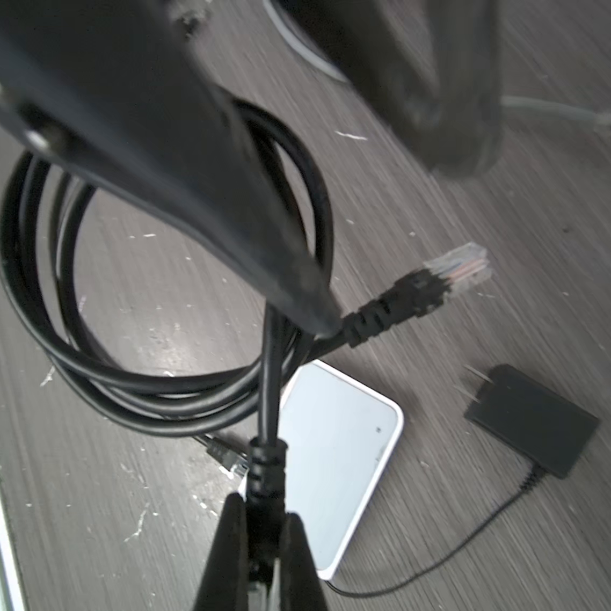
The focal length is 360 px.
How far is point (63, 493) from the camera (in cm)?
28.5
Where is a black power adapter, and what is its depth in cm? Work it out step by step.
Position in the image: (532, 419)
Opposite edges: (505, 443), (541, 384)
Size in the image = sqrt((541 - 505)**2 + (443 - 384)**2) = 69 px
Actual size ~ 3.5 cm
Depth = focal length * actual size / size in the image = 360 * 3.5 / 69 = 18.3 cm
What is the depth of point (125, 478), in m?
0.272
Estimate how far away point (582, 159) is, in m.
0.221
